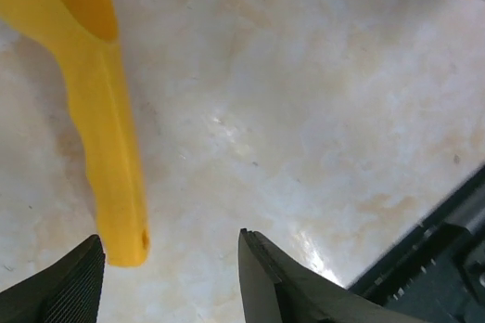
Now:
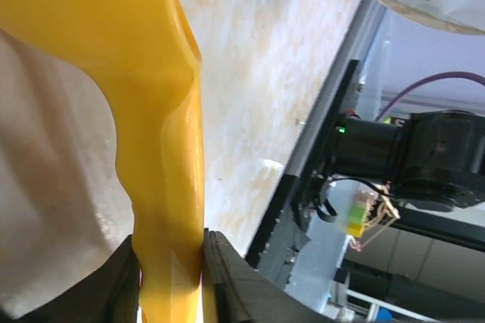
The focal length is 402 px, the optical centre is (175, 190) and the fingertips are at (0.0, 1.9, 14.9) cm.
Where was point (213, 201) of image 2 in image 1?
[290, 201]
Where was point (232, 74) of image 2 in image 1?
[312, 88]
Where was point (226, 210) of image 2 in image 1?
[314, 216]
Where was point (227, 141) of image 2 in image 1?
[308, 146]
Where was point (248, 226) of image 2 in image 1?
[356, 249]
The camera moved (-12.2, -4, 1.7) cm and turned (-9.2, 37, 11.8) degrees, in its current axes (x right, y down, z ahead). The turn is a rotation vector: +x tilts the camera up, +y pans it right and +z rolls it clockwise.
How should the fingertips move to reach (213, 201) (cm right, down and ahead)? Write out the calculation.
Same point in image 1: (290, 201)
Lens distortion: small
Without the rotation = (290, 201) rotated by (9.2, -37, -11.8) degrees = (14, 137)
Disparity in x = 14 - 213 = -199 px
Pixels from centre = 14 - 175 = -161 px
Depth = (focal length * move right - pixels from centre * move ahead) / disparity = (402 * (-12.2) - (-161) * 1.7) / (-199) = (-4904.4 - (-273.7)) / (-199) = -4630.7 / (-199) = 23.3 cm
Right of the camera = (x - centre x) * depth / focal length = (213 - 175) * 23.3 / 402 = 2.2 cm
Down from the camera = (y - centre y) * depth / focal length = (201 - 190) * 23.3 / 402 = 0.6 cm
Offset = (right, down, depth) - fingertips = (2.2, 0.6, 23.3) - (0.0, 1.9, 14.9) = (2.2, -1.3, 8.4) cm
Would closing now pinch that exact spot? no
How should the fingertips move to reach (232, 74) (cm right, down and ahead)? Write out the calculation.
Same point in image 1: (312, 88)
Lens distortion: small
Without the rotation = (312, 88) rotated by (9.2, -37, -11.8) degrees = (11, 12)
Disparity in x = 11 - 232 = -221 px
Pixels from centre = 11 - 175 = -164 px
Depth = (focal length * move right - pixels from centre * move ahead) / disparity = (402 * (-12.2) - (-164) * 1.7) / (-221) = (-4904.4 - (-278.8)) / (-221) = -4625.6 / (-221) = 20.9 cm
Right of the camera = (x - centre x) * depth / focal length = (232 - 175) * 20.9 / 402 = 3.0 cm
Down from the camera = (y - centre y) * depth / focal length = (74 - 190) * 20.9 / 402 = -6.0 cm
Offset = (right, down, depth) - fingertips = (3.0, -6.0, 20.9) - (0.0, 1.9, 14.9) = (3.0, -7.9, 6.0) cm
Would closing now pinch that exact spot? no
